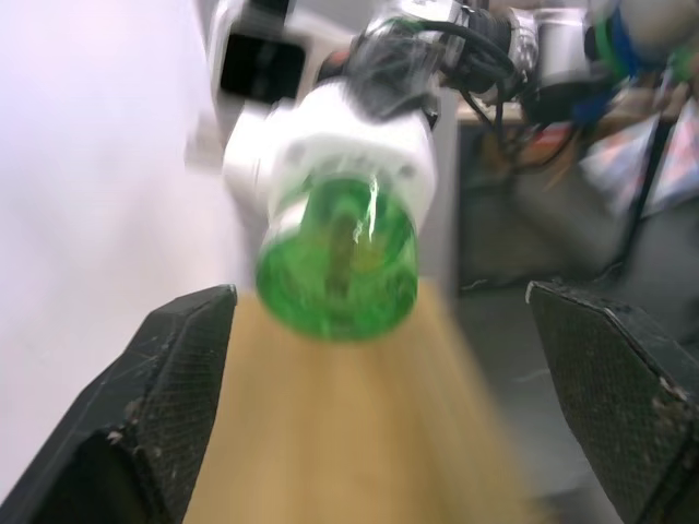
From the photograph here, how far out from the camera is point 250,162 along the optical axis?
5.59 inches

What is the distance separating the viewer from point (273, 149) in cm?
13.7

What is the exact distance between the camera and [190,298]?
3.49 inches

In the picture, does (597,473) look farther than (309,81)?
No

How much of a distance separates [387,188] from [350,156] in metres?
0.015

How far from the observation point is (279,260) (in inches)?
4.60

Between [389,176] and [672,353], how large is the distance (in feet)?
0.280

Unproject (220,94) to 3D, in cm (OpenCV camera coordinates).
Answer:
(-6.1, -7.8, 20.1)

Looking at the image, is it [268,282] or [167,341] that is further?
[268,282]

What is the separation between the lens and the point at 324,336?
0.415 feet

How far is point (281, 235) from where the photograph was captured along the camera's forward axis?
115 millimetres

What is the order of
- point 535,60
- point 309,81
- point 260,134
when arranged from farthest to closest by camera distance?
point 535,60, point 309,81, point 260,134

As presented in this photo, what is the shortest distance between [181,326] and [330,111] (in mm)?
88

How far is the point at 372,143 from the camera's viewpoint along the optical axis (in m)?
0.128

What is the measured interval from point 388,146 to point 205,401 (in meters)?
0.086

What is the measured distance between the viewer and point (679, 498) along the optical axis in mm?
61

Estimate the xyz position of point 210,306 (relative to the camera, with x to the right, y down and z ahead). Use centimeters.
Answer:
(-2.8, 0.9, 8.5)

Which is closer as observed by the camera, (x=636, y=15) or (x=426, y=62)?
(x=426, y=62)

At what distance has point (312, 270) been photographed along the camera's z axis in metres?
0.118

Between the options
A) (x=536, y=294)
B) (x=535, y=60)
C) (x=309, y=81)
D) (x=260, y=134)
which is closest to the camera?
(x=536, y=294)

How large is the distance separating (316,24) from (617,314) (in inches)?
7.26

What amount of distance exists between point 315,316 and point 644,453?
8.2 cm

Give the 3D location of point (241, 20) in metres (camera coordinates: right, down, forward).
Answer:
(-0.047, -0.106, 0.188)
